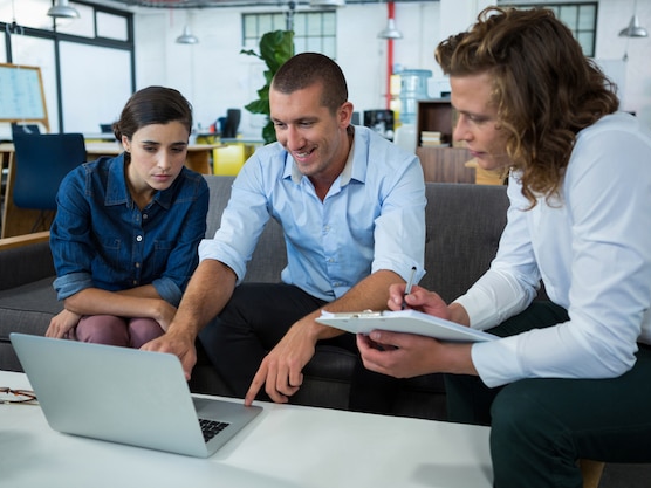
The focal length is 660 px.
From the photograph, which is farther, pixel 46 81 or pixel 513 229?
pixel 46 81

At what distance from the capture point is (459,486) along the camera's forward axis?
955 millimetres

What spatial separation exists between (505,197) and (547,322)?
0.80 meters

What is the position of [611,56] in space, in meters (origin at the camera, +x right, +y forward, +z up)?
(4.43, 10.06, 2.90)

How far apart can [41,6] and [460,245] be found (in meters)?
9.40

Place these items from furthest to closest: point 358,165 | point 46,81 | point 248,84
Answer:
point 248,84 → point 46,81 → point 358,165

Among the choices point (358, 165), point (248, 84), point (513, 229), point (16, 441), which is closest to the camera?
point (16, 441)

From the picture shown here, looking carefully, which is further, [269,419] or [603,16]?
[603,16]

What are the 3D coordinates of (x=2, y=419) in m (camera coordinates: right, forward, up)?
(-0.59, 1.20, -0.32)

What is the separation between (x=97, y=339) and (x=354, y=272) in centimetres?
71

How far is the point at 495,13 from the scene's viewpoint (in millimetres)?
1140

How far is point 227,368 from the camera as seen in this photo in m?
1.75

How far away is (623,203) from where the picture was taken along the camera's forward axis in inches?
38.4

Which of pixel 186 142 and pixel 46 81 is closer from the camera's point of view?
pixel 186 142

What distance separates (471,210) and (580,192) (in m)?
1.13

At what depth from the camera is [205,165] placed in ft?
19.3

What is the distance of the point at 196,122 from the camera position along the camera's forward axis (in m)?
11.7

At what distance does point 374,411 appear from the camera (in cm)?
170

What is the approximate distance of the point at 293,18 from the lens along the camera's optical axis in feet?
36.4

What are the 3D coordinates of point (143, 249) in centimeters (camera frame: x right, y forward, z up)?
(-53, 192, -2)

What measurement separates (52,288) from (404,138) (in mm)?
3941

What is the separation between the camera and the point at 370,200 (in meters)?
1.81

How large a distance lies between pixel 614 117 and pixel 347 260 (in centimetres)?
92
